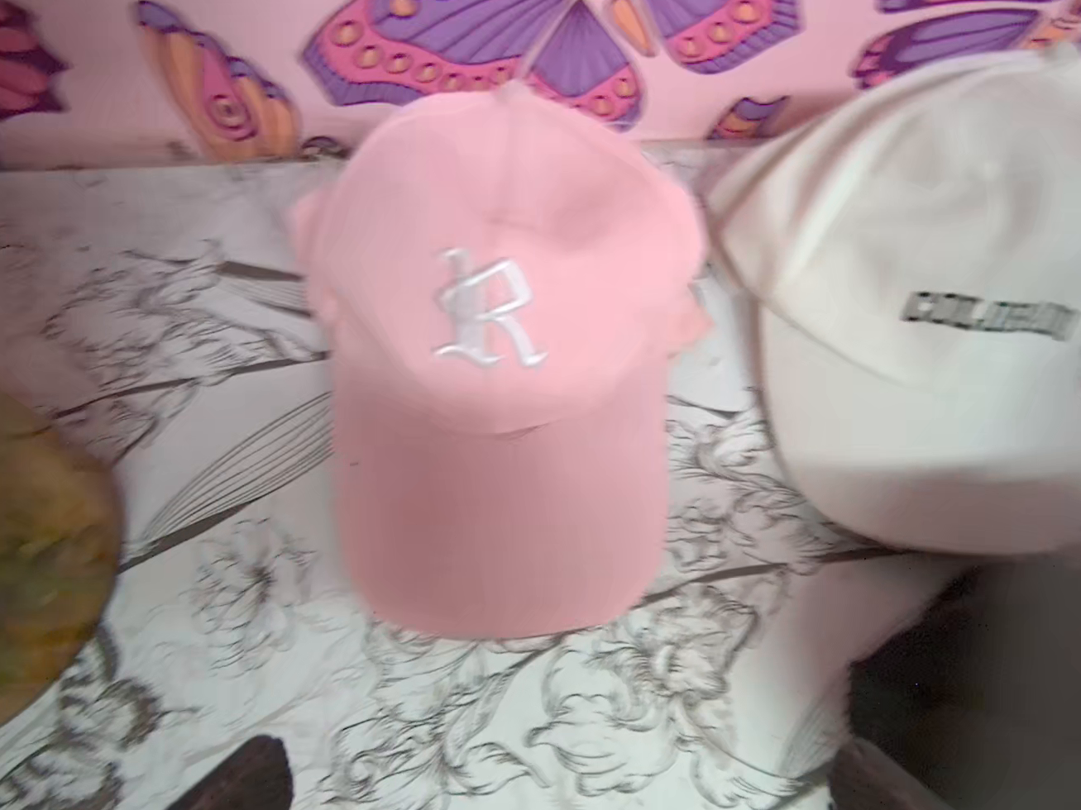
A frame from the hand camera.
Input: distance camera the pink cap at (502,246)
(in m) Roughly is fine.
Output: 0.20 m
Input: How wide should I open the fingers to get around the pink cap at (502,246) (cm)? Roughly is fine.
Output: 19 cm
